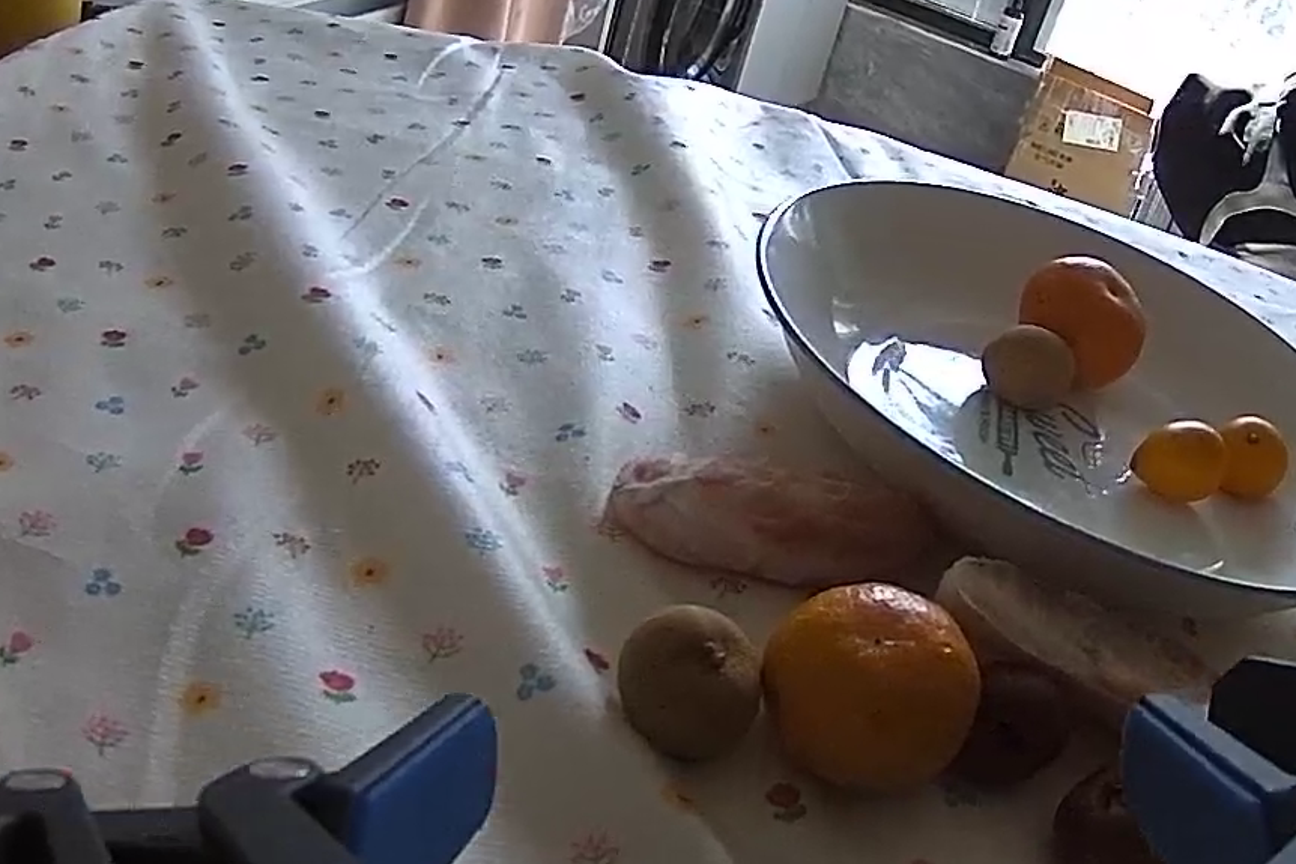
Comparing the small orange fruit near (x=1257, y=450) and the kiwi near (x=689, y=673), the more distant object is the small orange fruit.
